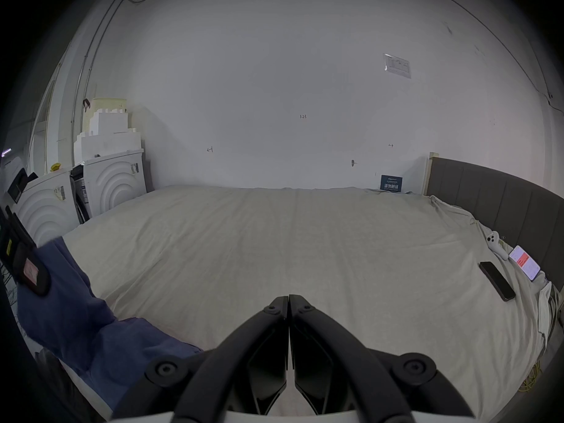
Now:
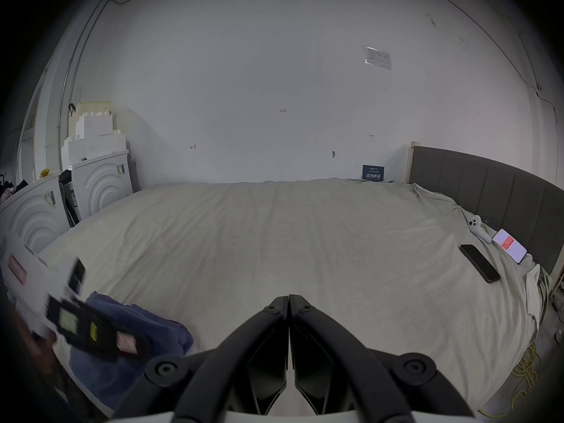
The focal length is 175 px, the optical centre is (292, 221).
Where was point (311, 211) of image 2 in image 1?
[333, 222]
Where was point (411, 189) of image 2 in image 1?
[430, 201]
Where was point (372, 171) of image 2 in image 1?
[390, 181]
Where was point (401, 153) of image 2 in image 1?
[419, 164]
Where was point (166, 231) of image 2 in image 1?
[181, 237]
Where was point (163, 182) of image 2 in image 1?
[177, 183]
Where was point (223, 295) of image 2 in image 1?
[248, 313]
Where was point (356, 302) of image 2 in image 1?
[385, 322]
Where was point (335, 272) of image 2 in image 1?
[363, 291]
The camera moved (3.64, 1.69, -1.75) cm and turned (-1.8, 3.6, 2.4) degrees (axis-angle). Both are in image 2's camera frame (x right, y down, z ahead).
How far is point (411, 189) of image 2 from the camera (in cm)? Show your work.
Same point in image 1: (430, 201)
Lens distortion: too large to triangulate
Depth by eye ~ 88.2 cm
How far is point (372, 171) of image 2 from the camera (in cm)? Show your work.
Same point in image 1: (390, 181)
Lens distortion: too large to triangulate
Depth by eye ~ 113.8 cm
